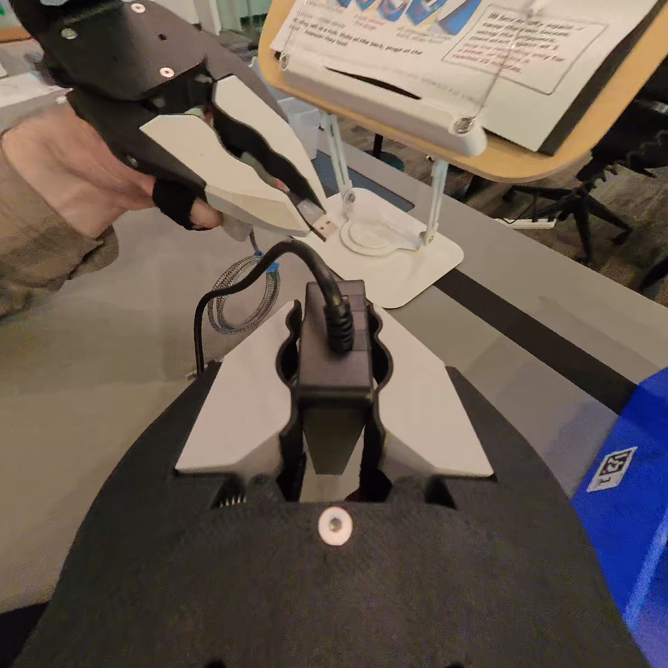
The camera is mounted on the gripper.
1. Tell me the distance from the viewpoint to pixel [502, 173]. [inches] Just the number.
8.1
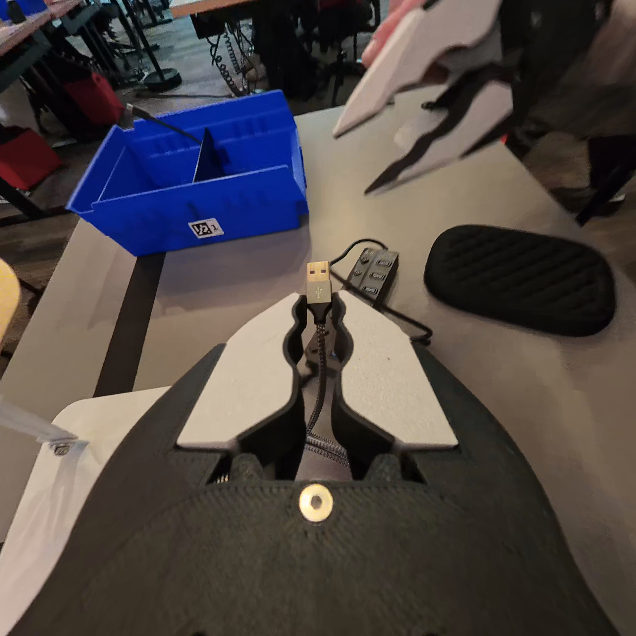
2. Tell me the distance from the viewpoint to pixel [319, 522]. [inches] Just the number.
1.8
